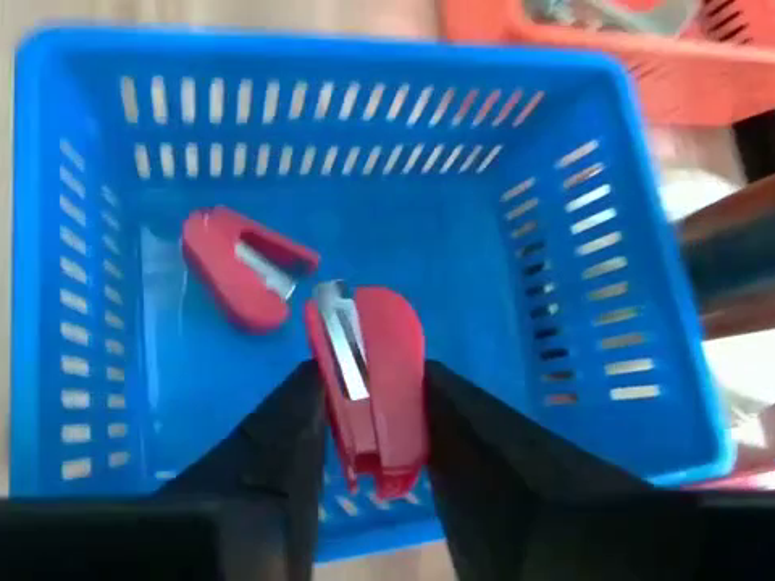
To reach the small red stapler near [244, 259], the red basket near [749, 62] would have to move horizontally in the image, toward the left.
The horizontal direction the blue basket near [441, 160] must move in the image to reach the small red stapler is left.
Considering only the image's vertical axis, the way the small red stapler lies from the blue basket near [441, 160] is down.
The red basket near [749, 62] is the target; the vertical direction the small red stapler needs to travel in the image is up.
